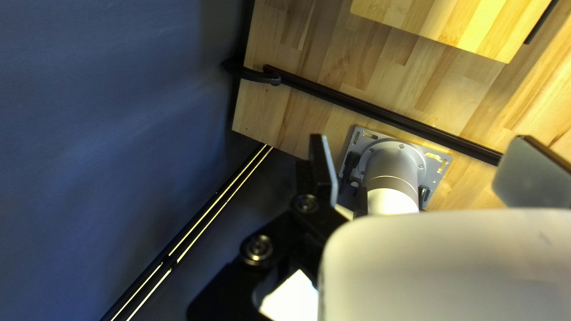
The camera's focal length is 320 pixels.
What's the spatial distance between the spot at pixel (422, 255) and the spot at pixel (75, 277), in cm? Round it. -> ~52 centimeters
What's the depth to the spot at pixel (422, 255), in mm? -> ~67 millimeters
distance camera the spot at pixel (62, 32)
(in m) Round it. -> ~0.29 meters
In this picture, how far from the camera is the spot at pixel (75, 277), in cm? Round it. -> ~44 centimeters
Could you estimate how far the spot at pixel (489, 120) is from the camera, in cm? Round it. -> ~53 centimeters
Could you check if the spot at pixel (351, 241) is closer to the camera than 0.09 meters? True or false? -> True
